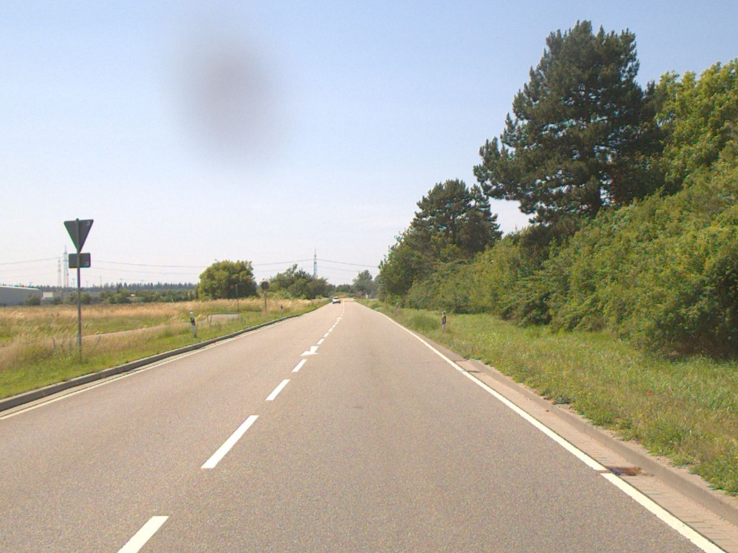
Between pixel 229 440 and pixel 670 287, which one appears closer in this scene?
pixel 229 440

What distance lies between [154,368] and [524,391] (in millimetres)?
10998

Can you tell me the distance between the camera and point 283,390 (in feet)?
54.7

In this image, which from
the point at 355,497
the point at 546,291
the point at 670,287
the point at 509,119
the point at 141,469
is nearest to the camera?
the point at 355,497

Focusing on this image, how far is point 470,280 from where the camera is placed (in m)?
61.7

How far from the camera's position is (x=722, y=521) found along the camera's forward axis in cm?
671

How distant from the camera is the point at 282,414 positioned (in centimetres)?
1318

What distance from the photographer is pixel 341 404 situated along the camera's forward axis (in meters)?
14.5

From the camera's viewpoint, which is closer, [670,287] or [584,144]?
[670,287]

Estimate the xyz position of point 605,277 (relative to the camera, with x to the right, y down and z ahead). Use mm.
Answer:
(7821, 30, 31981)

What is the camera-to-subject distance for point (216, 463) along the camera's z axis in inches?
365

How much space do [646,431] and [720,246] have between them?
9404 millimetres

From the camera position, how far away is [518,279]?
43.6 metres

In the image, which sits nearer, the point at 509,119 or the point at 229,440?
the point at 229,440

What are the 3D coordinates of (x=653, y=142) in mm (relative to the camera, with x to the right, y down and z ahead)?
(12361, -5568, 42155)

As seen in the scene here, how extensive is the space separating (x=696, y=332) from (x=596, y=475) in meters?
13.1

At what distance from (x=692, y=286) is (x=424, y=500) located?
42.0 feet

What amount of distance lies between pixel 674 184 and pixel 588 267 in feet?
32.0

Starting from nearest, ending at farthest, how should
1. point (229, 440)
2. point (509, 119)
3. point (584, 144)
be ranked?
point (229, 440)
point (584, 144)
point (509, 119)

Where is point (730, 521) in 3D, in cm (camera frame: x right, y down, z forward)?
(251, 163, 668)

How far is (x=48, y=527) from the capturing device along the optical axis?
6843mm

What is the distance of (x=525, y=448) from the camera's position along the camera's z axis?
1010 centimetres

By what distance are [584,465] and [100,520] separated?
4.32 m
